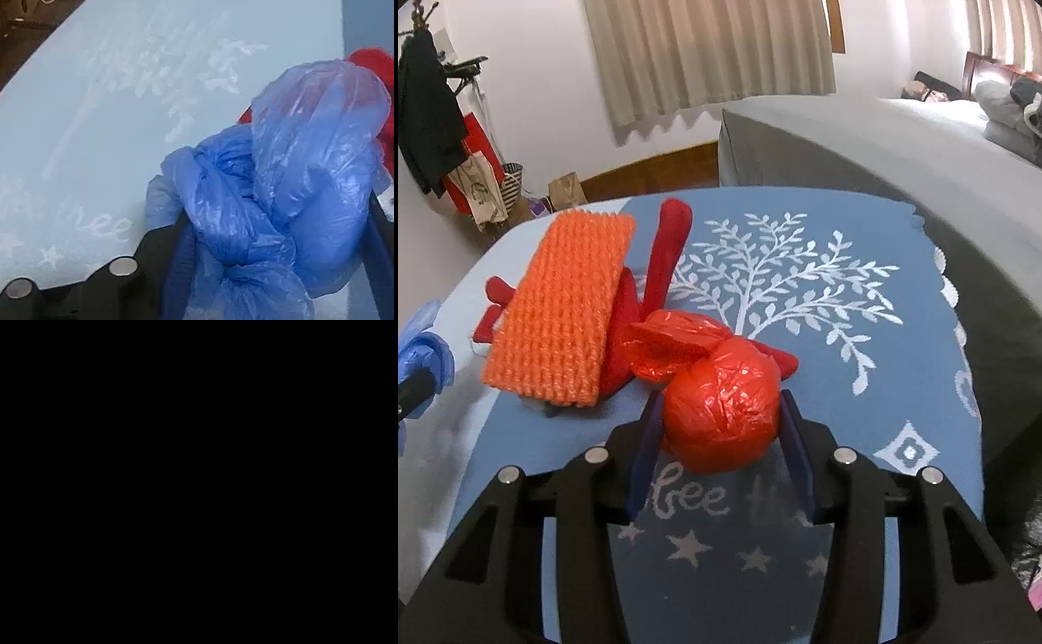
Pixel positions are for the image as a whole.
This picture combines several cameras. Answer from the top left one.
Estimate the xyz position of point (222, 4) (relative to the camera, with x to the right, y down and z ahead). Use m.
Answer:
(0.020, -0.145, 0.324)

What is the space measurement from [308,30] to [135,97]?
0.503 feet

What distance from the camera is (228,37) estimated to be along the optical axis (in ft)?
0.941

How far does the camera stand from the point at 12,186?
0.215 metres

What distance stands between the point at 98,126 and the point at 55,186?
0.051 metres

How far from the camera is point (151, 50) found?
28.8 cm

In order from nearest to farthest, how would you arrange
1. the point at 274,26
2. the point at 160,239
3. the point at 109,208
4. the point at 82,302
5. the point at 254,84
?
the point at 82,302 → the point at 160,239 → the point at 109,208 → the point at 254,84 → the point at 274,26

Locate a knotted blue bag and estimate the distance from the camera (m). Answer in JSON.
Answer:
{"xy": [274, 190], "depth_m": 0.103}

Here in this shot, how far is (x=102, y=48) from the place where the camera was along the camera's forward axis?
0.300 m

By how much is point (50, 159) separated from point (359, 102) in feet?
0.619

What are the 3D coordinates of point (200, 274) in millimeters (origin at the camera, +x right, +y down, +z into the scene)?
(0, 33, 102)

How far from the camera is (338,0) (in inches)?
12.22

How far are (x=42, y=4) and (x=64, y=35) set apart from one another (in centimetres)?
153.5

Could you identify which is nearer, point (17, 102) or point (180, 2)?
point (17, 102)

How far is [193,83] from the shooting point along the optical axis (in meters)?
0.256

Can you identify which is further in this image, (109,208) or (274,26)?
(274,26)

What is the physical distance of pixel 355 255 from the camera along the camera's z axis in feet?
0.335

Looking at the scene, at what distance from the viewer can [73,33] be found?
0.325 m
